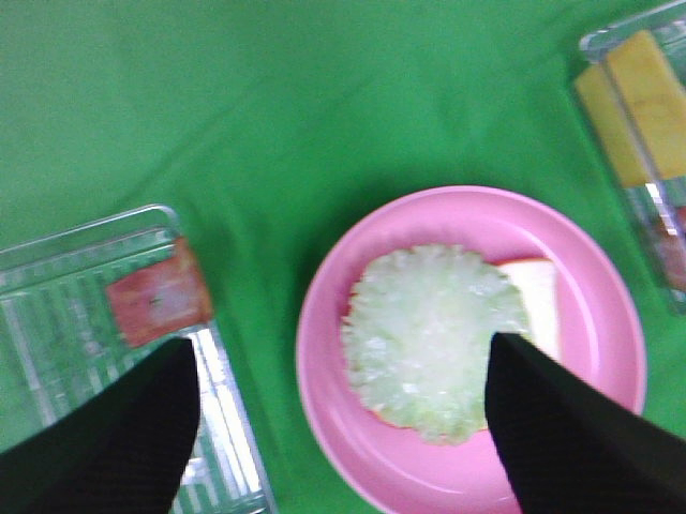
- Along the approach axis, how far is the plate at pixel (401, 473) ahead of the jaws? Roughly is fine.
- 14 centimetres
- Is the plate to the gripper's left or to its right?
- right
